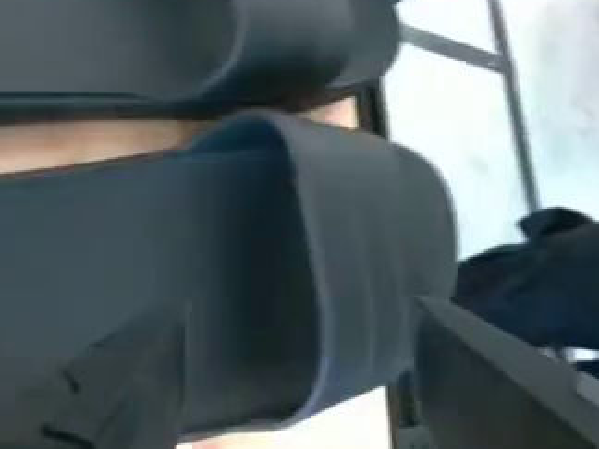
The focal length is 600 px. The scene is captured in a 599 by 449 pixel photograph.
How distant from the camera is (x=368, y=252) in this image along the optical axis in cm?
19.5

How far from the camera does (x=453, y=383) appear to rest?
88 millimetres

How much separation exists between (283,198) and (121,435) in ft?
0.41

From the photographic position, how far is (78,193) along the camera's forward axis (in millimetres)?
180

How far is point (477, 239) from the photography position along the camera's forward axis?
1.73 meters

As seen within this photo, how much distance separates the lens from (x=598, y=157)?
2283 millimetres

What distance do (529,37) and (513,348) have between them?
235.7cm

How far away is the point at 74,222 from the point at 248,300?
5.9 centimetres

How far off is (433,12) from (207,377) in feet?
6.15

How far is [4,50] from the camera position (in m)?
0.17

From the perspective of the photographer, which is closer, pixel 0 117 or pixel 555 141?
pixel 0 117

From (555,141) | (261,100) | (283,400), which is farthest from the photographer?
(555,141)

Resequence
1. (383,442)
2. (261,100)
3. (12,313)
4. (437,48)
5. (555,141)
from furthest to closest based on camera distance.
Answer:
(555,141) → (437,48) → (383,442) → (261,100) → (12,313)

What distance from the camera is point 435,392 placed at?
94 mm

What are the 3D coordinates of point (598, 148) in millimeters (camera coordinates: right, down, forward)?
(1102, -282, 2299)

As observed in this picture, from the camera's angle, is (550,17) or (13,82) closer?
(13,82)

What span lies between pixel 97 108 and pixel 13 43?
31mm

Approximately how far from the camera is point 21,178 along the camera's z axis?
170mm

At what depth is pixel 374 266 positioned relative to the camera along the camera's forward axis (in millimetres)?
197

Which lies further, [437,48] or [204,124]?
[437,48]

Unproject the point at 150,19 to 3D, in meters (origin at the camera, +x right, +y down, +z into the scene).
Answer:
(-0.051, -0.070, 0.199)

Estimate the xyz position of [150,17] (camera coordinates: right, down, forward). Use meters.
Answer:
(-0.051, -0.070, 0.199)

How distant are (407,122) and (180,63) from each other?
4.962 ft
